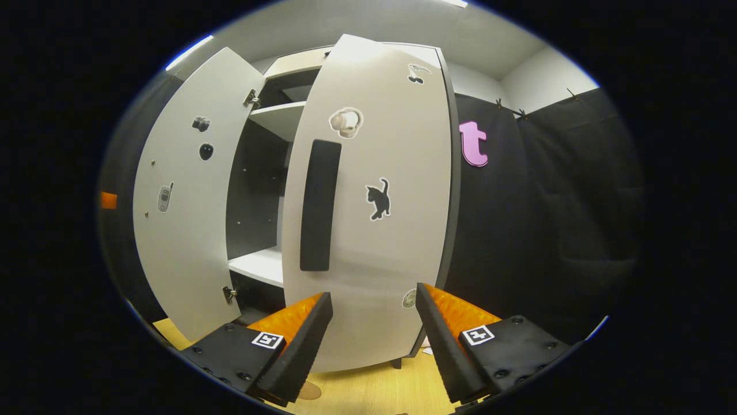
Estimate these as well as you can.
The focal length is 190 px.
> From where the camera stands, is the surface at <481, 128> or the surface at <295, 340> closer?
surface at <295, 340>
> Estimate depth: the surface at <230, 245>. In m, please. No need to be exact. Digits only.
0.38
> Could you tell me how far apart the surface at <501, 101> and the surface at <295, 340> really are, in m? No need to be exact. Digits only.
1.51
